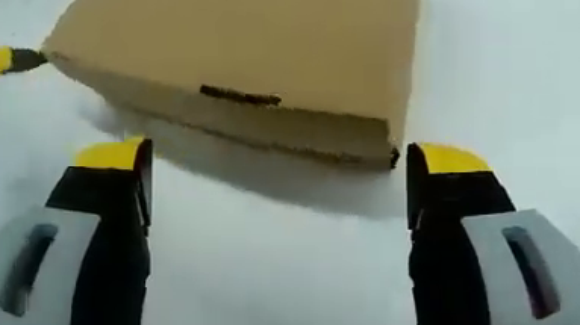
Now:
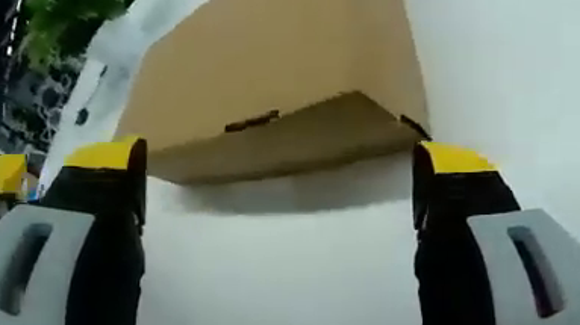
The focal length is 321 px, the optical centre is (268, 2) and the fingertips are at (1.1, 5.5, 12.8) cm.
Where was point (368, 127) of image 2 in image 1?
[354, 142]
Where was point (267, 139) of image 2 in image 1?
[239, 115]
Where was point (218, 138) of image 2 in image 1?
[189, 94]
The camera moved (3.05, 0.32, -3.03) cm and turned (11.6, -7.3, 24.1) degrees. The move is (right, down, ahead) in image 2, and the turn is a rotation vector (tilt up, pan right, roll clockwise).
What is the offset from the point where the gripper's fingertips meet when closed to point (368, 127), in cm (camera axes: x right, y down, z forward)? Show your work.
Match in image 1: (354, 142)
Lens distortion: noticeable, but triangulation still works here
With the camera's turn undone = (354, 142) rotated by (-11.6, 7.3, -24.1) degrees = (485, 170)
Parallax in x = 485 - 368 = 117 px
Pixels from centre = 485 - 268 = 217 px
Depth = (focal length * move right - pixels from centre * move ahead) / parallax = (321 * 3.05 - 217 * (-3.03)) / 117 = (979.05 - (-657.51)) / 117 = 1636.56 / 117 = 14.0 cm
Right of the camera ~ 4.8 cm
Down from the camera ~ 6.0 cm
From the fingertips = (right, down, depth) - fingertips = (4.8, 6.0, 14.0) - (1.1, 5.5, 12.8) = (3.7, 0.5, 1.2) cm
Between the fingers? maybe
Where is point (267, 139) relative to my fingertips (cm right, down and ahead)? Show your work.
Match in image 1: (239, 115)
Lens distortion: small
With the camera's turn undone = (239, 115) rotated by (-11.6, 7.3, -24.1) degrees = (346, 187)
Parallax in x = 346 - 267 = 79 px
Pixels from centre = 346 - 268 = 78 px
Depth = (focal length * move right - pixels from centre * move ahead) / parallax = (321 * 3.05 - 78 * (-3.03)) / 79 = (979.05 - (-236.34)) / 79 = 1215.39 / 79 = 15.4 cm
Right of the camera ~ -0.1 cm
Down from the camera ~ 7.1 cm
From the fingertips = (right, down, depth) - fingertips = (-0.1, 7.1, 15.4) - (1.1, 5.5, 12.8) = (-1.2, 1.6, 2.6) cm
Between the fingers? no
